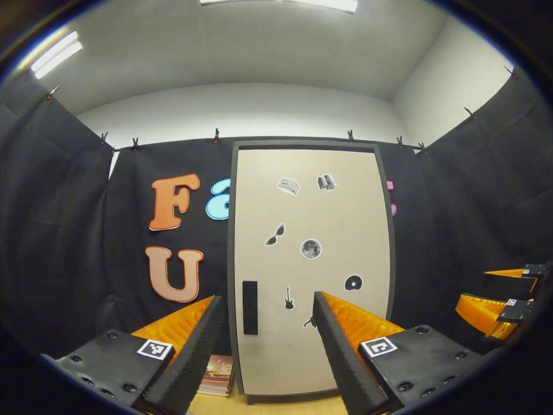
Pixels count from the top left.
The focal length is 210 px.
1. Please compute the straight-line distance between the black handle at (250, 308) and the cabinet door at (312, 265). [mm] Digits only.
166
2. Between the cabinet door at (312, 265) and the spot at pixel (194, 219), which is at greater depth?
spot at pixel (194, 219)
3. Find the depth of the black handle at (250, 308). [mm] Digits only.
368
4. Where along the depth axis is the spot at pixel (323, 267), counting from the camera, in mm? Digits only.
399
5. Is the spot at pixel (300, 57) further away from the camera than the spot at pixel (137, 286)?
yes
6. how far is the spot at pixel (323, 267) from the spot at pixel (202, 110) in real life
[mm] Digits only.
1868
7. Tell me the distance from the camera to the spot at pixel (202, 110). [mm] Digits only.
1606
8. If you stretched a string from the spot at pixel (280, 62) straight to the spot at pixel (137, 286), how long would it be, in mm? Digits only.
2317
